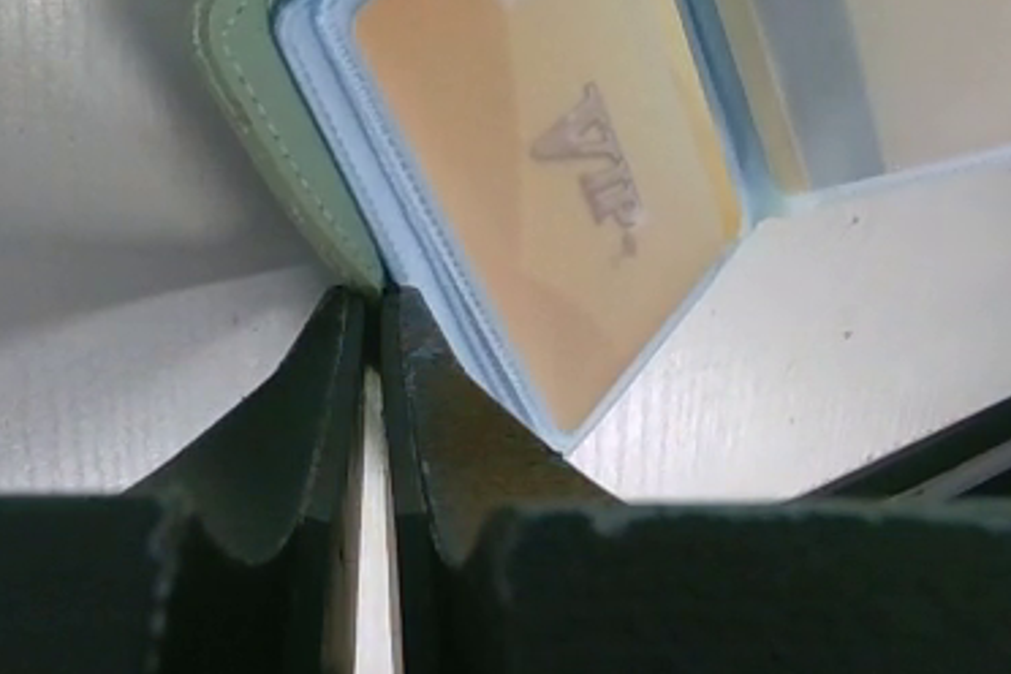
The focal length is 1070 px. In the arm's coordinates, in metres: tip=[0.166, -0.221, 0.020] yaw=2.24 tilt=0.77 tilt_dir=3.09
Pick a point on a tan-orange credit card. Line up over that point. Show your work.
Tan-orange credit card: pixel (525, 52)
Where the gripper would land: (330, 278)
Offset right in the picture ≈ 0.022 m
Offset up in the picture ≈ 0.035 m
Picture right, in the arm's axes = (cos(yaw), sin(yaw)) = (cos(2.24), sin(2.24)) = (-0.620, 0.784)
Picture up, in the arm's axes = (-sin(yaw), cos(yaw)) = (-0.784, -0.620)
Move = offset right · picture right + offset up · picture up = 0.022 · (-0.620, 0.784) + 0.035 · (-0.784, -0.620) = (-0.041, -0.004) m
New position = tip + move = (0.166, -0.221) + (-0.041, -0.004) = (0.125, -0.225) m
Length of the move = √((-0.041)² + (-0.004)²) = 0.041 m
Already lined up (within 0.02 m)? 0.041 ≥ 0.02, so no
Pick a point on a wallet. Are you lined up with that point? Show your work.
Wallet: pixel (615, 12)
Where the gripper would land: (330, 278)
Offset right in the picture ≈ 0.040 m
Offset up in the picture ≈ 0.039 m
Picture right, in the arm's axes = (cos(yaw), sin(yaw)) = (cos(2.24), sin(2.24)) = (-0.620, 0.784)
Picture up, in the arm's axes = (-sin(yaw), cos(yaw)) = (-0.784, -0.620)
Move = offset right · picture right + offset up · picture up = 0.040 · (-0.620, 0.784) + 0.039 · (-0.784, -0.620) = (-0.055, 0.007) m
New position = tip + move = (0.166, -0.221) + (-0.055, 0.007) = (0.111, -0.214) m
Length of the move = √((-0.055)² + 0.007²) = 0.055 m
Lined up (within 0.02 m)? 0.055 ≥ 0.02, so no
